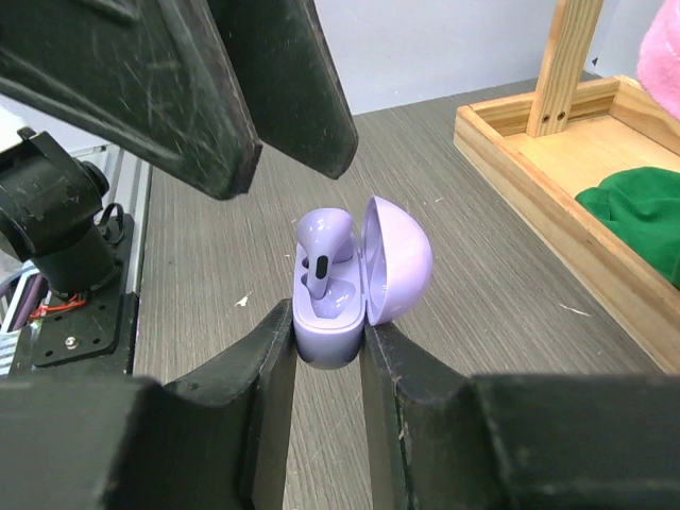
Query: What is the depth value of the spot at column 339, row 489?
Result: 26.9cm
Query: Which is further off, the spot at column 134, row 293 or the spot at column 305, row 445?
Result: The spot at column 134, row 293
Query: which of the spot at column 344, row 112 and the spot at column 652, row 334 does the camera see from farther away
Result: The spot at column 652, row 334
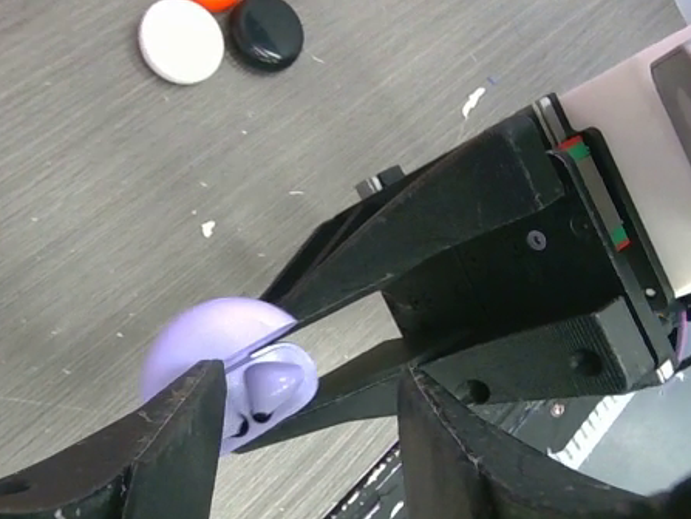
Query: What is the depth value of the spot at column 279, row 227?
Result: 39.1cm
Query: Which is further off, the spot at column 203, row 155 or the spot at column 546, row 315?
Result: The spot at column 203, row 155
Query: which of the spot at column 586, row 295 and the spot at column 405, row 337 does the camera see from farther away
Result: The spot at column 405, row 337
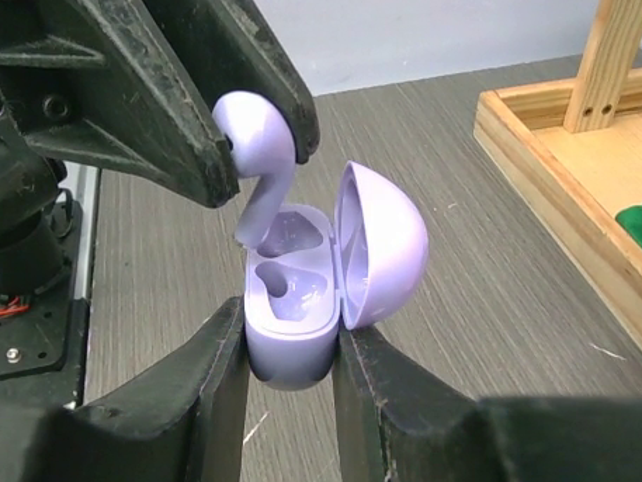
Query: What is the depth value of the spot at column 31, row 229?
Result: 41.1cm
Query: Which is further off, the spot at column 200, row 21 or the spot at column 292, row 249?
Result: The spot at column 292, row 249
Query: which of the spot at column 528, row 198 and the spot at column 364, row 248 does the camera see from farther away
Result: The spot at column 528, row 198
